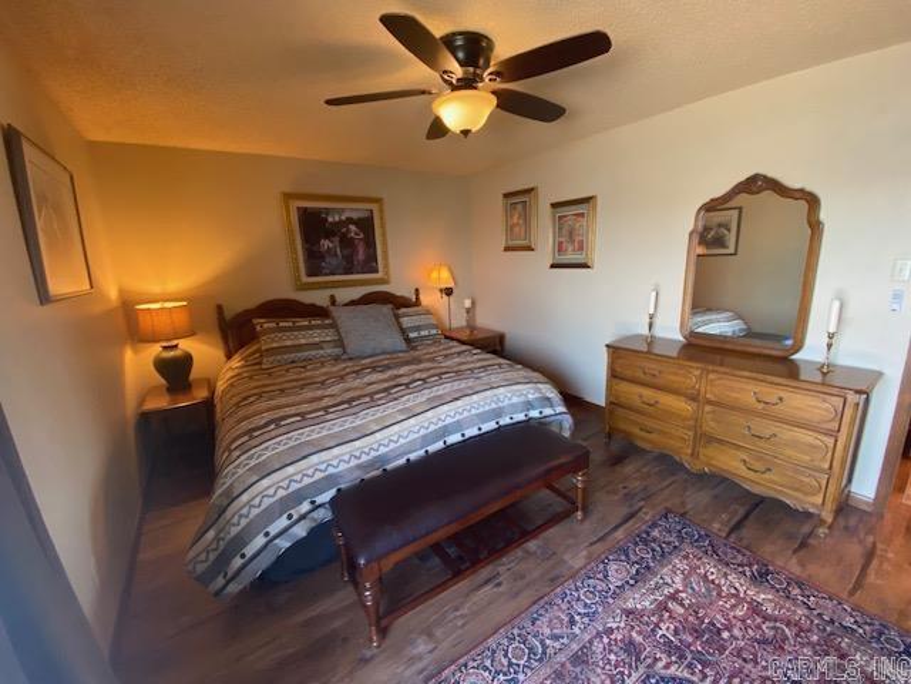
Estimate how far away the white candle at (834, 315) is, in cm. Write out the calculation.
Edges: (837, 298), (831, 333)
True size ≈ 17.8 cm
Size in pixels = √((837 - 831)² + (333 - 298)²) = 36 px
Focal length ≈ 390 px
Depth = focal length × true size / size in pixels = 390 × 17.8 / 36 = 192.8 cm
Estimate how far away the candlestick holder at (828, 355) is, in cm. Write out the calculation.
Edges: (831, 332), (824, 374)
True size ≈ 22.1 cm
Size in pixels = √((831 - 824)² + (374 - 332)²) = 43 px
Depth = focal length × true size / size in pixels = 390 × 22.1 / 43 = 200.4 cm
